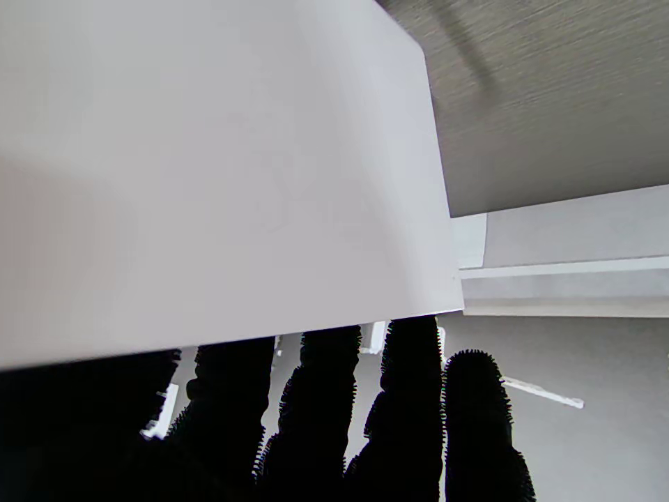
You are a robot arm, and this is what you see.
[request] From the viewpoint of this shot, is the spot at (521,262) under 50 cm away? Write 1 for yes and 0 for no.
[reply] 1
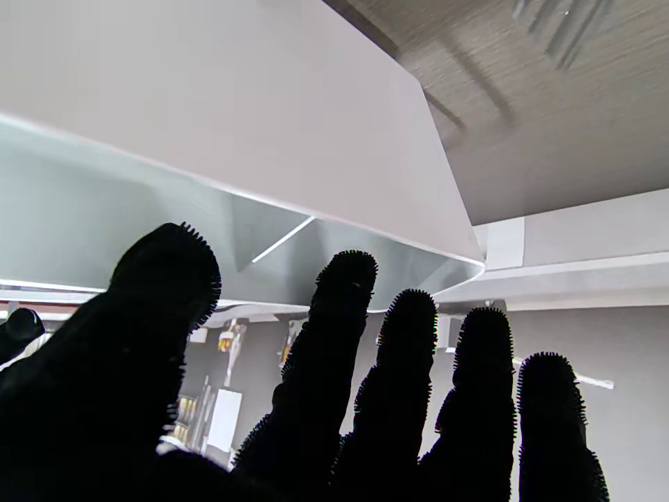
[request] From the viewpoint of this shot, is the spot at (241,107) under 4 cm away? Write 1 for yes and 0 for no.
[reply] 0
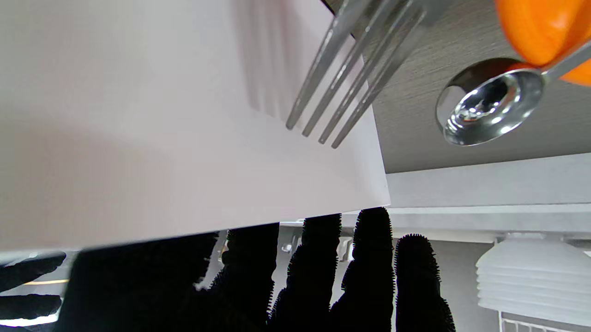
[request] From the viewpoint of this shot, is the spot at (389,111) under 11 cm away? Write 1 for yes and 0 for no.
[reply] 0
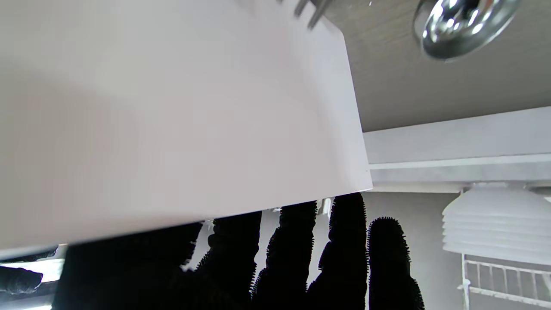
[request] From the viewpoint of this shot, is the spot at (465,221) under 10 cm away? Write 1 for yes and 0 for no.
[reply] 0
